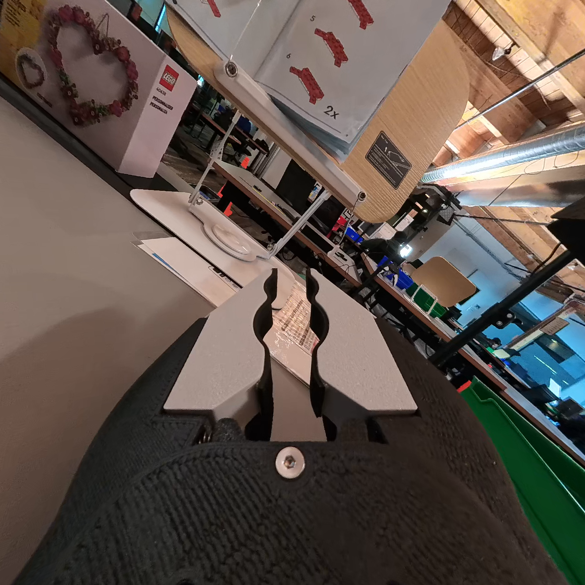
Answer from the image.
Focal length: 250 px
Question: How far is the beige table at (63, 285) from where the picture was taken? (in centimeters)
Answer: I'd say 15.2 cm.

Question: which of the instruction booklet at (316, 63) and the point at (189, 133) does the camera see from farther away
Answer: The point at (189, 133) is the more distant one.

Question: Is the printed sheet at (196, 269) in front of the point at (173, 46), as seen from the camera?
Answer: yes

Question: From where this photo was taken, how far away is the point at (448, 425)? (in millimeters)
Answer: Approximately 60 mm.

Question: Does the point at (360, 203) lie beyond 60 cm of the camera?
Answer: no

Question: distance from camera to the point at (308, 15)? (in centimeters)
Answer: That's 24.0 cm.

